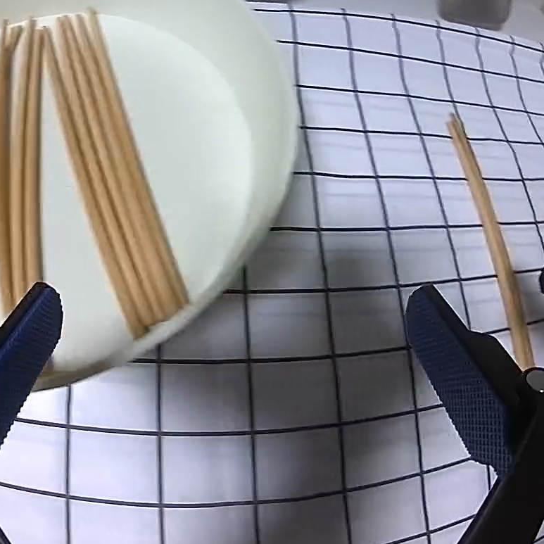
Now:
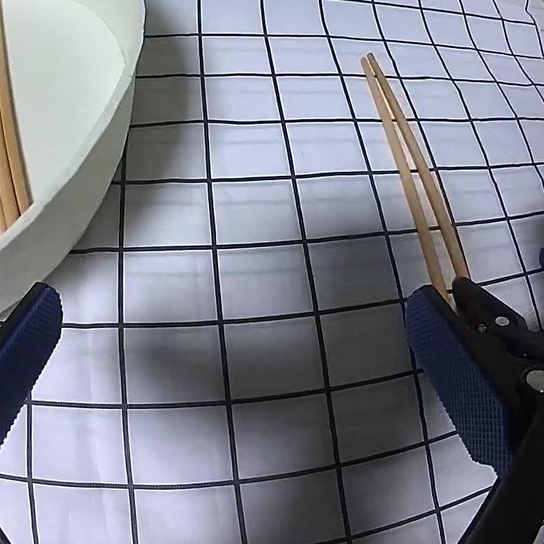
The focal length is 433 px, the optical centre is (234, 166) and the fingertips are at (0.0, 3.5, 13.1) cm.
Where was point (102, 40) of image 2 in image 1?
[214, 82]
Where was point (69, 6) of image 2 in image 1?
[175, 43]
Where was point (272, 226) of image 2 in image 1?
[372, 273]
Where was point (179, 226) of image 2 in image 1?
[296, 271]
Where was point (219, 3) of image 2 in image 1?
[313, 55]
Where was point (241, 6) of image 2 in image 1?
[333, 60]
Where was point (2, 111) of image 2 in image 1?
[123, 144]
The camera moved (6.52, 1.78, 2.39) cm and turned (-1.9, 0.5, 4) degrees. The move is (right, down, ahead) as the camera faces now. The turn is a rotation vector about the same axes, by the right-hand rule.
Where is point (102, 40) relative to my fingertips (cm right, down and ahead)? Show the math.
Same point in image 1: (214, 82)
Lens distortion: too large to triangulate
Depth by eye ≈ 25.7 cm
Right of the camera ≈ -8.4 cm
Down from the camera ≈ -8.0 cm
Offset = (right, down, depth) - fingertips = (-8.4, -8.0, 25.7) - (0.0, 3.5, 13.1) = (-8.4, -11.5, 12.6) cm
Is that point where the fingertips would close? no
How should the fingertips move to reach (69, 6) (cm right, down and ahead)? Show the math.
Same point in image 1: (175, 43)
Lens distortion: too large to triangulate
Depth by eye ≈ 27.2 cm
Right of the camera ≈ -11.6 cm
Down from the camera ≈ -11.2 cm
Offset = (right, down, depth) - fingertips = (-11.6, -11.2, 27.2) - (0.0, 3.5, 13.1) = (-11.6, -14.7, 14.1) cm
Is that point where the fingertips would close? no
